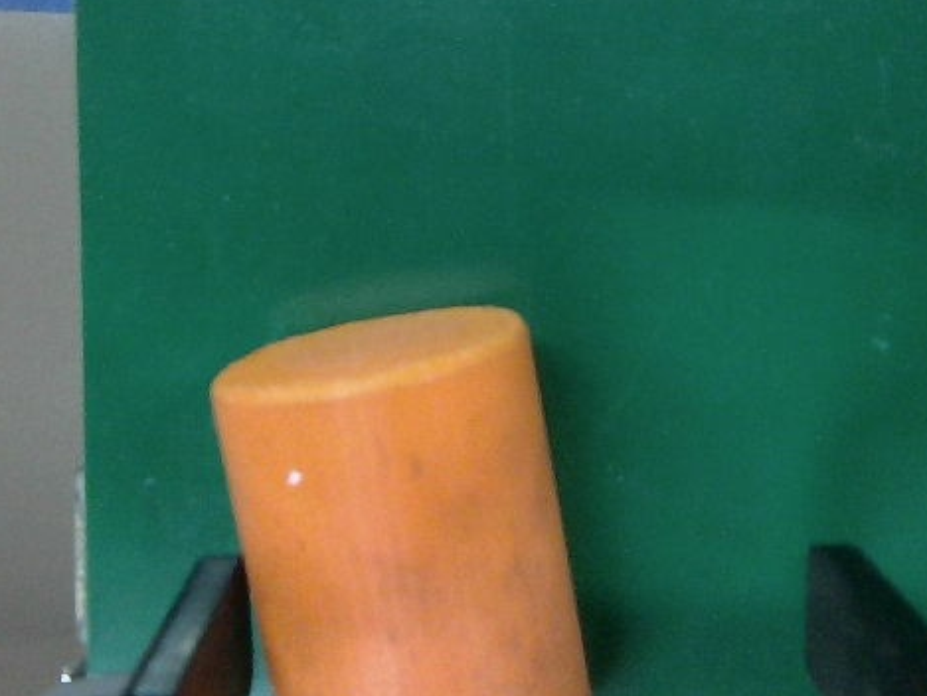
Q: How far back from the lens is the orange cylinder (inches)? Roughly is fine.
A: 5 in
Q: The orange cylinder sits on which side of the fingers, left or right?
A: left
